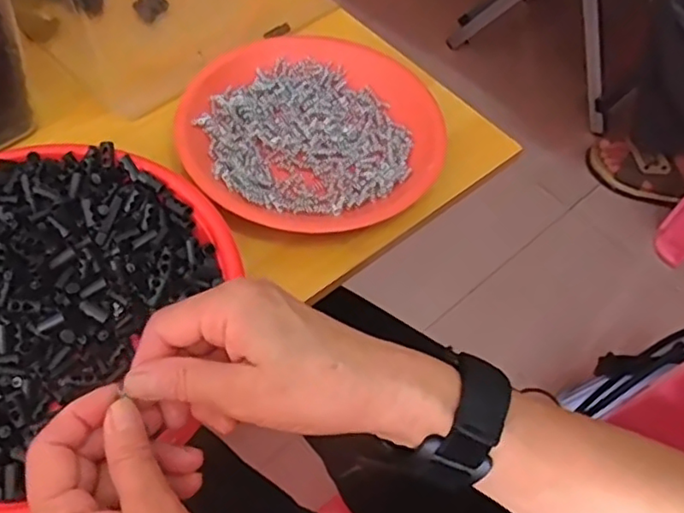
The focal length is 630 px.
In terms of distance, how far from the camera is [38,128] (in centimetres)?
47.2

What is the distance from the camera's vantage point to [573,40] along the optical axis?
4.747 feet

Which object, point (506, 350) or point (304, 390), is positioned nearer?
point (304, 390)

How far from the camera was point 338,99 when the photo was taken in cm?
50.8

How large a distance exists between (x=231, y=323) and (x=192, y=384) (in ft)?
0.108

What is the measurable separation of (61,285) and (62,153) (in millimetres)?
101

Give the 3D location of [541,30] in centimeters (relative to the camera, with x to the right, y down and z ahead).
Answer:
(45.7, -52.0, 148.5)

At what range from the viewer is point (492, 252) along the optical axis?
1.116 meters

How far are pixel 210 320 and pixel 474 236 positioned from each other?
34.71 inches

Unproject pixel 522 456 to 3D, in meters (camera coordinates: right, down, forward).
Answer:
(0.081, 0.089, 0.289)

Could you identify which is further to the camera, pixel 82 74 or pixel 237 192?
pixel 82 74

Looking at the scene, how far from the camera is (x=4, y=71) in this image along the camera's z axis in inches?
16.39

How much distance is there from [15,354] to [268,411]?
0.172 meters

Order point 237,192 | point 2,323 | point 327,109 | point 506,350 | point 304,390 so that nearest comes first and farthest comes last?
point 304,390 → point 2,323 → point 237,192 → point 327,109 → point 506,350

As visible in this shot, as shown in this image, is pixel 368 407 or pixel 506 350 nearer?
pixel 368 407

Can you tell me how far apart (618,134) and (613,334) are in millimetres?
398

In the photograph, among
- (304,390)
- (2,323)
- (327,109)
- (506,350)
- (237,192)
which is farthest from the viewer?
(506,350)

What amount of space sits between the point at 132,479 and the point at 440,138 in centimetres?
32.2

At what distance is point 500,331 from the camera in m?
1.070

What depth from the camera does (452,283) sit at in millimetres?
1083

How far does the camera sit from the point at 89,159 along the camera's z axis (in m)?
0.411

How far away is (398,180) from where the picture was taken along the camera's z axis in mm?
460

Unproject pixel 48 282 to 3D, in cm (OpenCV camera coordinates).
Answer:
(-17.7, 1.6, 36.9)
